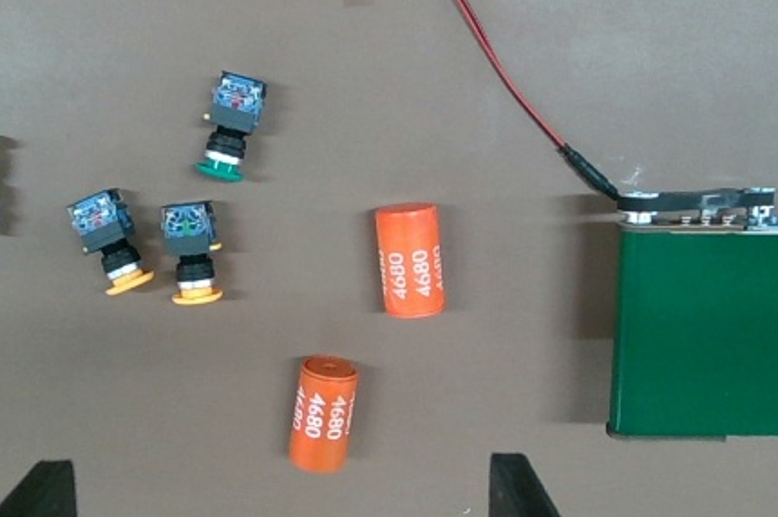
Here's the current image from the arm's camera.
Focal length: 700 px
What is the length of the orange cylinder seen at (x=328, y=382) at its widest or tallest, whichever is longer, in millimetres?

approximately 88 millimetres

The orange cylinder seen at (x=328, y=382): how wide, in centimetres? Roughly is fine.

approximately 4 centimetres

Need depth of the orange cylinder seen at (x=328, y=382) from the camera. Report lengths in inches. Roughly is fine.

approximately 21 inches

